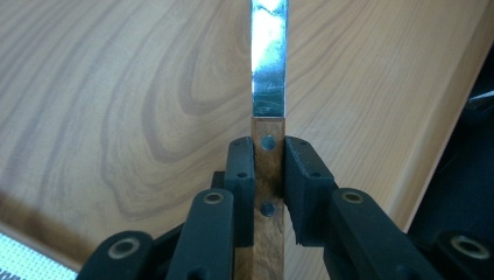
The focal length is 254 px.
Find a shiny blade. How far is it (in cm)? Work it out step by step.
Location: (268, 64)
Edges: (251, 58), (285, 58)
Apparent size = 285 - 251 = 34 px
True size ≈ 1.2 cm
Distance from the camera = focal length · true size / apparent size = 254 · 1.2 / 34 = 9.0 cm
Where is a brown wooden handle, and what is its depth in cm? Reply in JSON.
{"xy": [268, 175], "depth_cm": 9.4}
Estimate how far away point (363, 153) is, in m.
0.16
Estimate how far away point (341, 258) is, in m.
0.07
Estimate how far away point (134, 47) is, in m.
0.12
